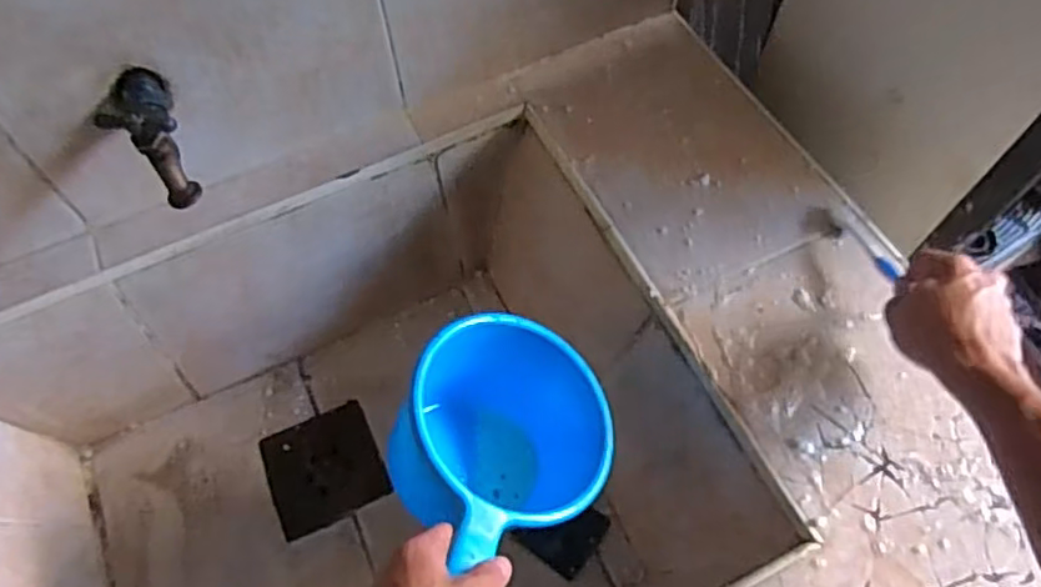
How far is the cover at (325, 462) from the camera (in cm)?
72.2
